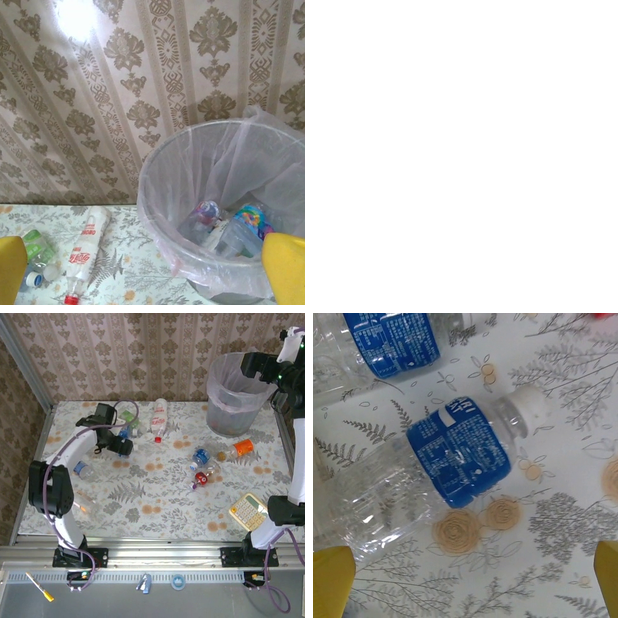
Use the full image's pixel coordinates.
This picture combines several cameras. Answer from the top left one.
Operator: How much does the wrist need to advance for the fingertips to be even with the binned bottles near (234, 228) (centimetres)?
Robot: Close to 27.9 centimetres.
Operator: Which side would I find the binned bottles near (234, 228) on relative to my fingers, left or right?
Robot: Should be right.
